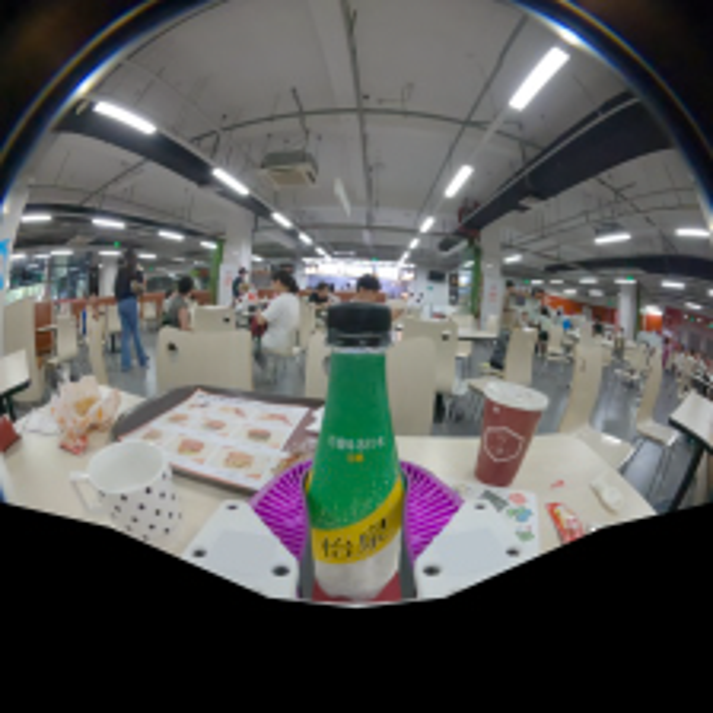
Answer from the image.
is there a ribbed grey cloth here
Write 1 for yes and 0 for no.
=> 0
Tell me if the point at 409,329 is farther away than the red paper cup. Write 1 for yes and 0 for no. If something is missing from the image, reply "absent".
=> 1
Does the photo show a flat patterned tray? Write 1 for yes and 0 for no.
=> 1
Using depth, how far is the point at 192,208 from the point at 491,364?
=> 726.9 cm
